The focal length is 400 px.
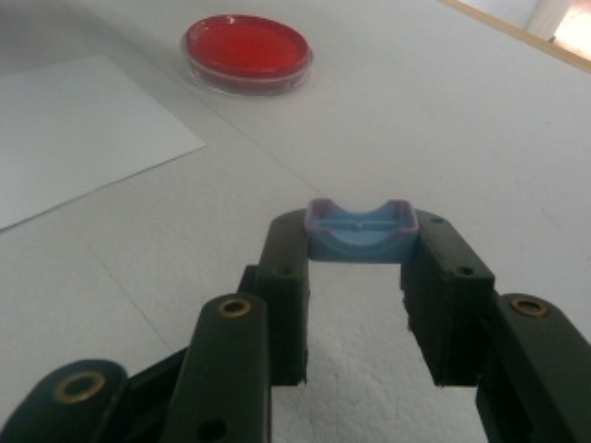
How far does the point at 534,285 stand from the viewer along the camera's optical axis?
0.166 metres

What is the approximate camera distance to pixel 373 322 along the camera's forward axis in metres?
0.147

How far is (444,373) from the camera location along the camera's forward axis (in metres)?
0.068

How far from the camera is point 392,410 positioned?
0.415 feet

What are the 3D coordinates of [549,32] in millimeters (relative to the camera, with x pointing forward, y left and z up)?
(1733, -1151, 858)

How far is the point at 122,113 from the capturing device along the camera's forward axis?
0.210 metres

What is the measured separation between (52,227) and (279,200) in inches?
3.53

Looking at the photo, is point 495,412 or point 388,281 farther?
point 388,281

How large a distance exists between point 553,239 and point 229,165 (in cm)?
16.0

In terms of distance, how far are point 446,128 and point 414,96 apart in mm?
35

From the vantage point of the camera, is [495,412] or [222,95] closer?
[495,412]

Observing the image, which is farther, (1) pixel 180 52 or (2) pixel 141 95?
(1) pixel 180 52

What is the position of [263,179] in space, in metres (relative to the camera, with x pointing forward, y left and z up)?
(0.191, 0.015, 0.020)

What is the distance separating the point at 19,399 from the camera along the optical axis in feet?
0.389

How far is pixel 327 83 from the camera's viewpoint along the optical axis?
257mm

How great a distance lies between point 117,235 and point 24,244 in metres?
0.031

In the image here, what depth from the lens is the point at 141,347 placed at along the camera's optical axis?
0.132 metres

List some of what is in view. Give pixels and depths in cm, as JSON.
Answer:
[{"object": "blue plastic cap", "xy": [361, 231], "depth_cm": 8.1}]
